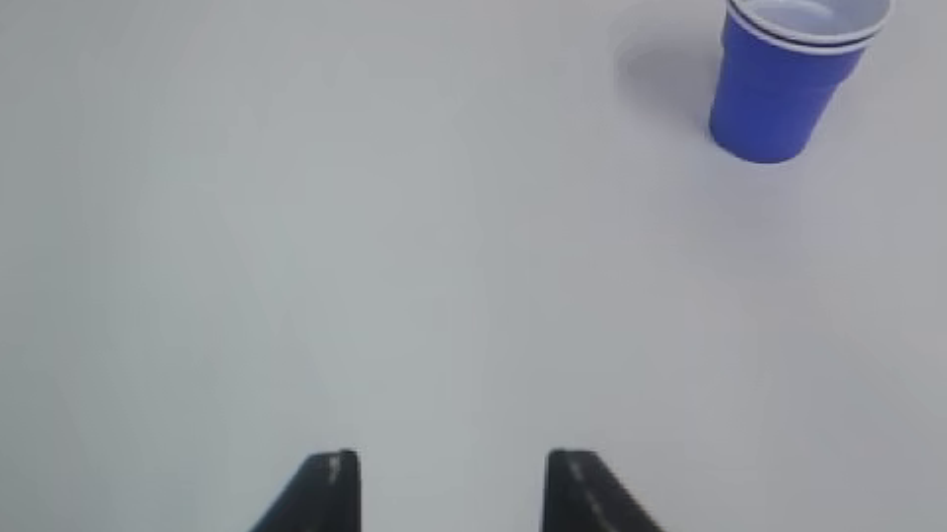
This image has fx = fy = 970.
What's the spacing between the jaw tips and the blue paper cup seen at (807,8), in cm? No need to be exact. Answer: 43
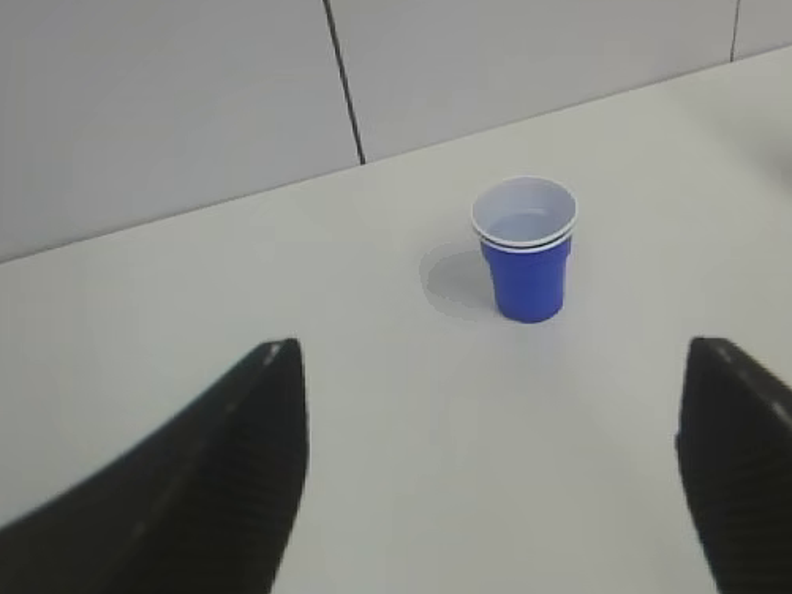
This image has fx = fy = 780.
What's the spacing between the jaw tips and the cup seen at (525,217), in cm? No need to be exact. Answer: 43
